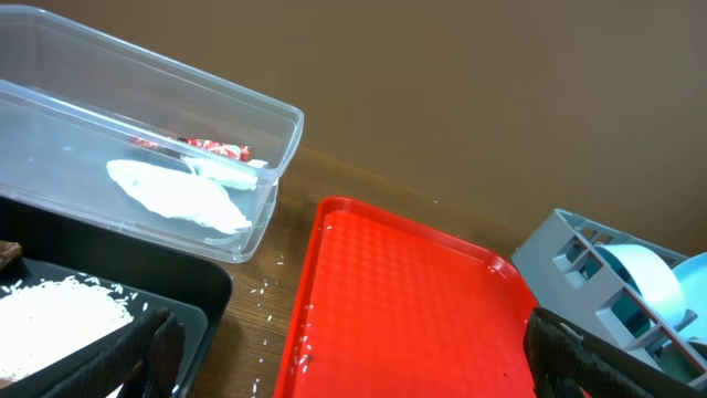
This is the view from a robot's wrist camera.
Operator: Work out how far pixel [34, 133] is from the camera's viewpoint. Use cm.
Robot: 26.4
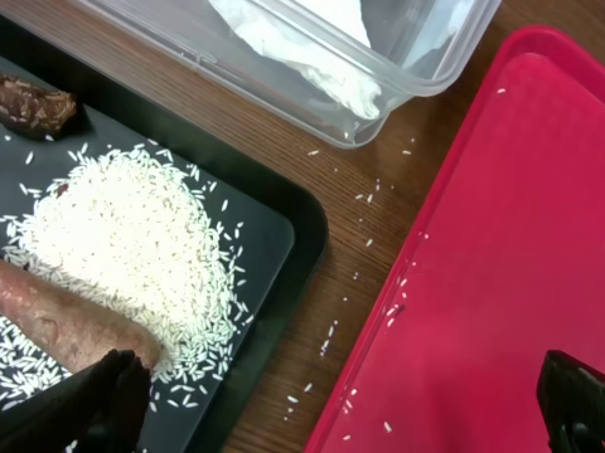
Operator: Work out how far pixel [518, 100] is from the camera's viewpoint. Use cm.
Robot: 29.4
